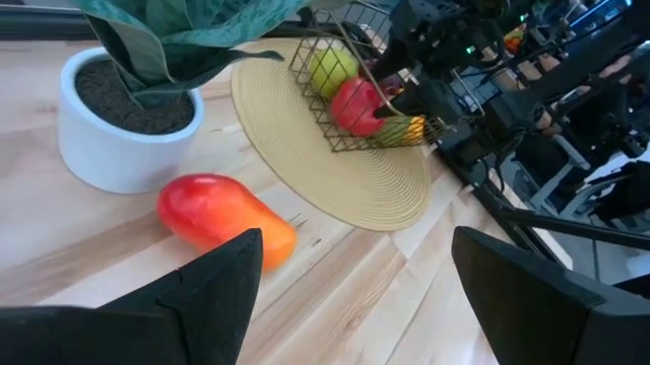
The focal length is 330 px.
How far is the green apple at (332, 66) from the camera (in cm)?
48.5
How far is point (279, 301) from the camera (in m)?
0.302
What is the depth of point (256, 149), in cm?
38.9
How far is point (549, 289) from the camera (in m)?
0.065
